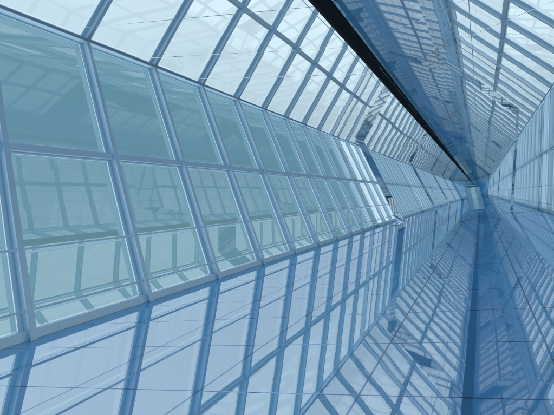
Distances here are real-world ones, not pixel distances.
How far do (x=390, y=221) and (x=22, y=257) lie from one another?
60.8 feet

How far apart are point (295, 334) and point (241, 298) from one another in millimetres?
2307

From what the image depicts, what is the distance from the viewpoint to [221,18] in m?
6.30

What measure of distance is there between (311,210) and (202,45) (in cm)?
2543

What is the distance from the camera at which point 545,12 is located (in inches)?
329

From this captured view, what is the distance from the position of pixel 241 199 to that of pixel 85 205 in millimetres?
41036

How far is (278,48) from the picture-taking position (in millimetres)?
7803

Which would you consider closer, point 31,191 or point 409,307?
point 409,307

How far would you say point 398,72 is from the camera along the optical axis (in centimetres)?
945

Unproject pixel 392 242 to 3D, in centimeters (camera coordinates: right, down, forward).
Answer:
(297, 84, 1263)

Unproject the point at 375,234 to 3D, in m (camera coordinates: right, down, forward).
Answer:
(3.46, 0.86, 17.26)

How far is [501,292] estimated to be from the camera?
197 inches

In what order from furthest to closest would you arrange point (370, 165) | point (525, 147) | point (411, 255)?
1. point (370, 165)
2. point (525, 147)
3. point (411, 255)

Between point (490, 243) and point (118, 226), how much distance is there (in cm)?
4113

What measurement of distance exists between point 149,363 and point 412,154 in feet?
99.8

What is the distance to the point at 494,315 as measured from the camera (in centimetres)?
417

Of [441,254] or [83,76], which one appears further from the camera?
[83,76]

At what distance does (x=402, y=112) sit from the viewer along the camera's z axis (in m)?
14.1

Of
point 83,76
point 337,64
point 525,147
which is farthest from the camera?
point 83,76

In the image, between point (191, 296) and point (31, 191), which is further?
point (31, 191)

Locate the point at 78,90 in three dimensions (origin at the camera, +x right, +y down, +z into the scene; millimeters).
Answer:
(-21961, -12444, 49182)

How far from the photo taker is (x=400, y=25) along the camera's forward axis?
6.97 m

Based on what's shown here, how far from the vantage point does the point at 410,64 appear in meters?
9.15
